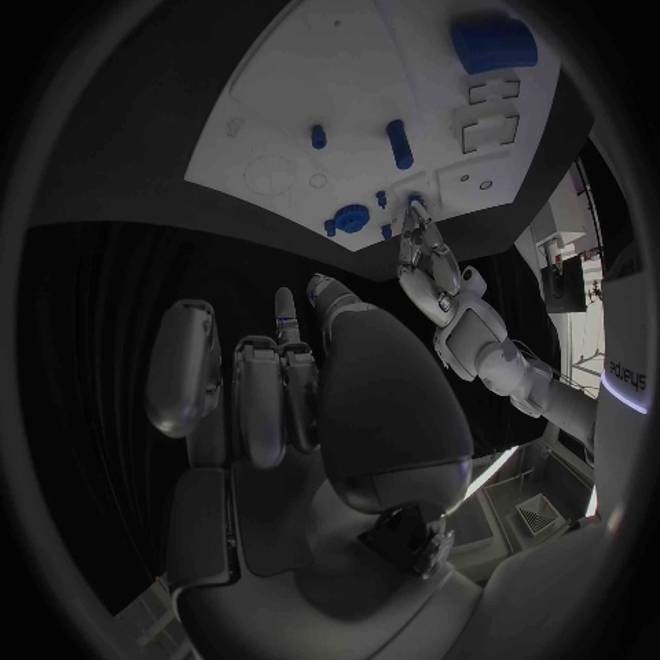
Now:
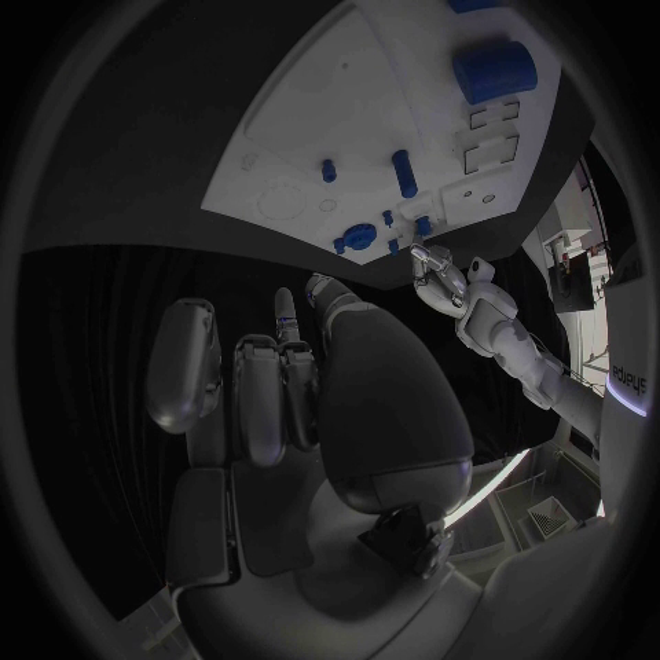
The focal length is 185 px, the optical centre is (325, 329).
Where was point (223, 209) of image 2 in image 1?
[207, 181]
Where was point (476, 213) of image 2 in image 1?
[472, 201]
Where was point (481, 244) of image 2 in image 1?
[474, 237]
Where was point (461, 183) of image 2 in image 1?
[458, 165]
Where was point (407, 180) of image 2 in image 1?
[402, 150]
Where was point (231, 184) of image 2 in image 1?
[216, 153]
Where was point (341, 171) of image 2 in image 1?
[332, 138]
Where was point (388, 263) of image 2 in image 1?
[381, 250]
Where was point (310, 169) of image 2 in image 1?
[299, 137]
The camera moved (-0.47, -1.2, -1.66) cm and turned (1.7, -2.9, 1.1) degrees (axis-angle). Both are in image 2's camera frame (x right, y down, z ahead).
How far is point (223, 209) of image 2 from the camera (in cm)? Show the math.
In image 1: (207, 181)
Lens distortion: too large to triangulate
Depth by eye ≈ 19.0 cm
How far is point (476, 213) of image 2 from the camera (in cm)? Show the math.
In image 1: (472, 201)
Lens distortion: too large to triangulate
Depth by eye ≈ 25.0 cm
